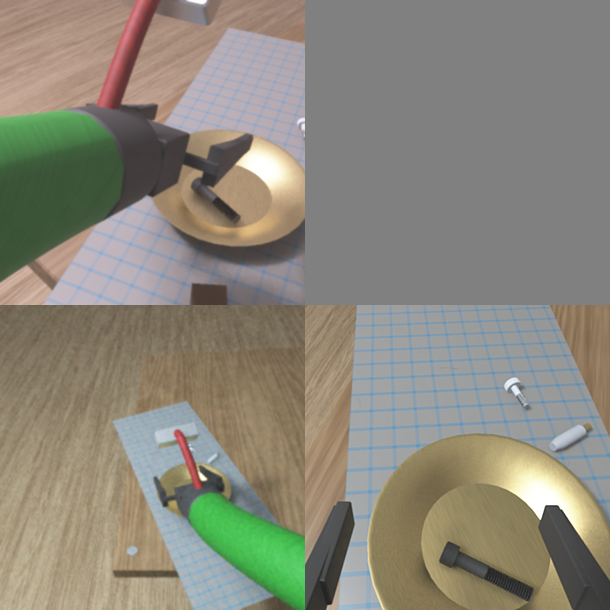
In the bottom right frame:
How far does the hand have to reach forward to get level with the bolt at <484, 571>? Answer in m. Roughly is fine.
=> Estimated 0.02 meters.
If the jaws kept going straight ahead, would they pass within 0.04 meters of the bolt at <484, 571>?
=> no
